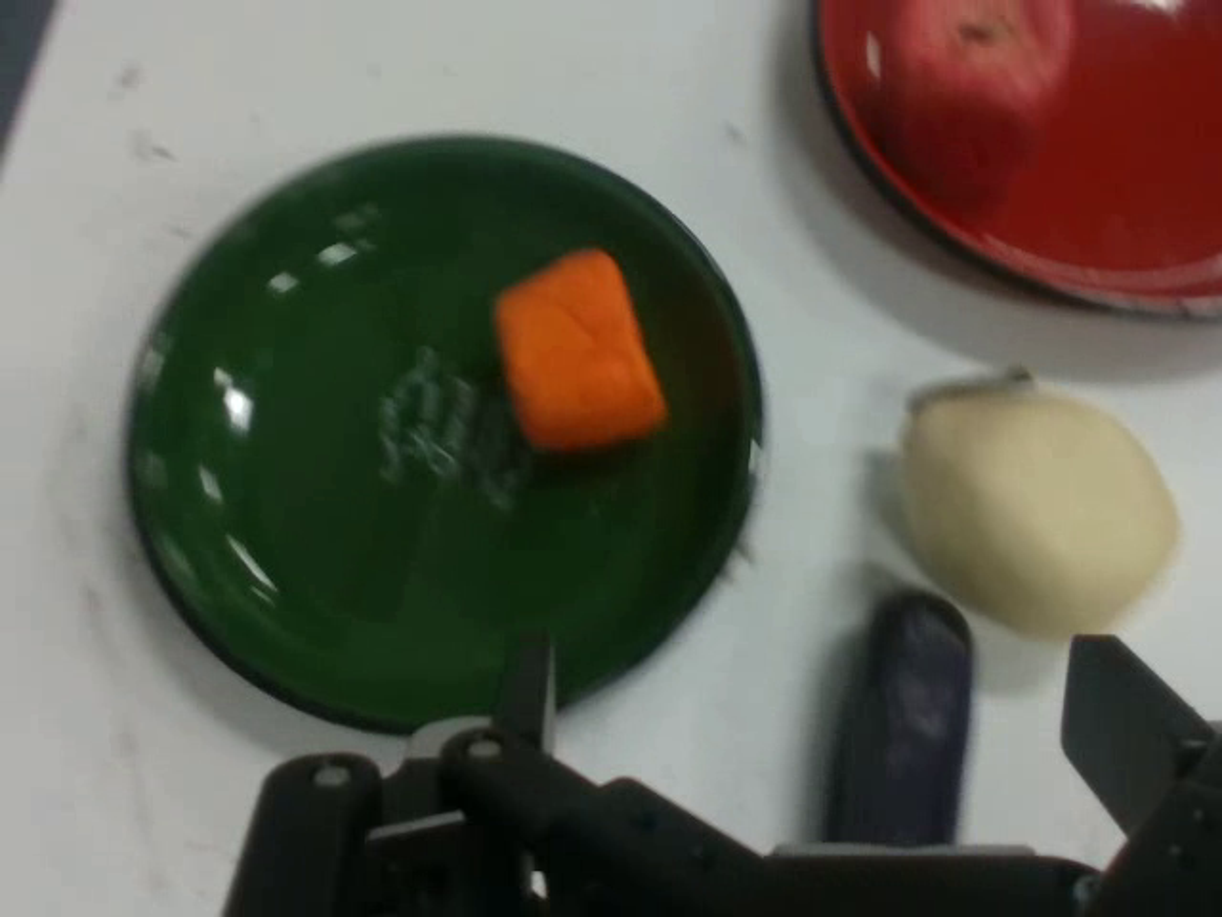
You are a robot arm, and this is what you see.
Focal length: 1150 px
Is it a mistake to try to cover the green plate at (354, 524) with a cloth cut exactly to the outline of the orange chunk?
yes
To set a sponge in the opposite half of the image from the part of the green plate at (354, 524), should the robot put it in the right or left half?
right
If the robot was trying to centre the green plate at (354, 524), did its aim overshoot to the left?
no
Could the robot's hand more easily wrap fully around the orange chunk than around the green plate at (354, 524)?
yes
